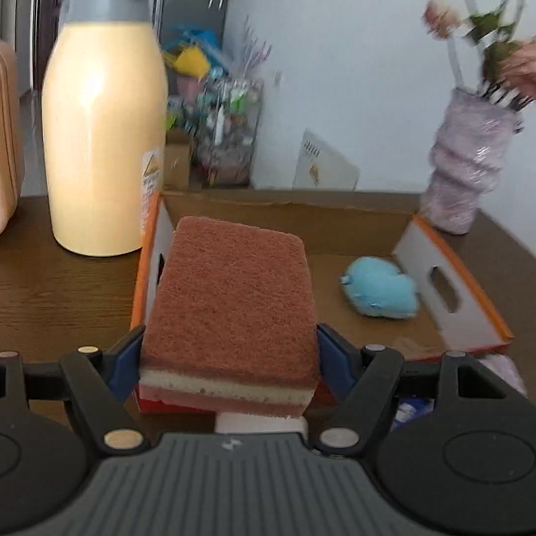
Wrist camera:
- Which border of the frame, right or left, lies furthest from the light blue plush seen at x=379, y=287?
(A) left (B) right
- A
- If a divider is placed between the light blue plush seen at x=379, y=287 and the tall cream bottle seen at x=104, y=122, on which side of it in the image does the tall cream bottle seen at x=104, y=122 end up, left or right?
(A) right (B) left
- B
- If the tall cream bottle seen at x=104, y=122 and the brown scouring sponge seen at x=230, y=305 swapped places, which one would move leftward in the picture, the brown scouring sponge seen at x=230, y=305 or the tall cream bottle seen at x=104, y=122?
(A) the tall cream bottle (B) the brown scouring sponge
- B
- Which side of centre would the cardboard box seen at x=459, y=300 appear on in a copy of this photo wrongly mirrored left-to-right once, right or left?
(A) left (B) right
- A
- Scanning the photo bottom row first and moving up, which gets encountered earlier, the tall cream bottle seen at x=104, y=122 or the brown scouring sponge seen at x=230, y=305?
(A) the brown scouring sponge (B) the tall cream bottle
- A
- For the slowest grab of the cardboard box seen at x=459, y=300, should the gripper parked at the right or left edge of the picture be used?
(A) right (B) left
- B
